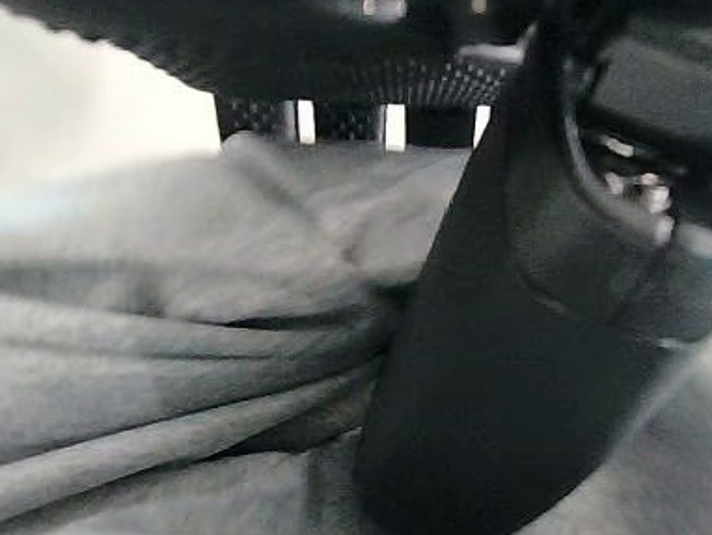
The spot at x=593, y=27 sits 52 mm from the camera.
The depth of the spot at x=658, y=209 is 55 mm.
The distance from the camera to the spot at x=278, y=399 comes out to 78 mm.
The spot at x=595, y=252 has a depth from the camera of 53 mm.
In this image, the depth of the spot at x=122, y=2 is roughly 59 mm.
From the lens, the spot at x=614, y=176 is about 56 mm away.
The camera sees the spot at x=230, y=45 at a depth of 66 mm.
